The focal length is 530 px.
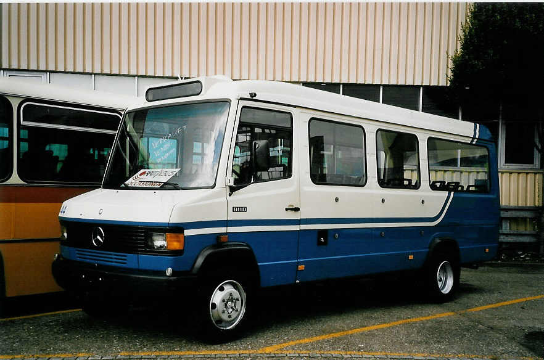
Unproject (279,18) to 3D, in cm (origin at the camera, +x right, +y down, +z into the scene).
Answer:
(19, -432, 1433)

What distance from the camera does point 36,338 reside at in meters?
5.91

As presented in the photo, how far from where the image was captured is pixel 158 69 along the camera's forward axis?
1421 centimetres

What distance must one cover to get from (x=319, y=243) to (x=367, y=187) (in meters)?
1.20

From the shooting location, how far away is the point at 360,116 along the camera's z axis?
7355mm

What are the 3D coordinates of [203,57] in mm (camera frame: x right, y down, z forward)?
(-1840, -3293, 14305)

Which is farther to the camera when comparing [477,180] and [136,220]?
[477,180]

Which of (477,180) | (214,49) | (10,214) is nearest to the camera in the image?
(10,214)

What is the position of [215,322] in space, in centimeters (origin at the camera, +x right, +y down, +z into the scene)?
(-60, 151, 564)

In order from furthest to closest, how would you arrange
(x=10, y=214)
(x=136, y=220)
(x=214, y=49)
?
(x=214, y=49), (x=10, y=214), (x=136, y=220)

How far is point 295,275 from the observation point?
6371 mm

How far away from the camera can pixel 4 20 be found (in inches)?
516

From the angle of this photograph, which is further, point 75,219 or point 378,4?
point 378,4

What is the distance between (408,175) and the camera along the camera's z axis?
8.05 m

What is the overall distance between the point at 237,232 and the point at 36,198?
287 cm

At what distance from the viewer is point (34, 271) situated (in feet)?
22.3

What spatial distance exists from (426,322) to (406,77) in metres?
9.09

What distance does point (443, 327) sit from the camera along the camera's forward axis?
681 cm

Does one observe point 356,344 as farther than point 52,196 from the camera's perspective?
No

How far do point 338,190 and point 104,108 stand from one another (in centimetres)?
352

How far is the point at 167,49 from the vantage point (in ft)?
46.3

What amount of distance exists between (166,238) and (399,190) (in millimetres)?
3964

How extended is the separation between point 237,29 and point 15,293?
9644mm
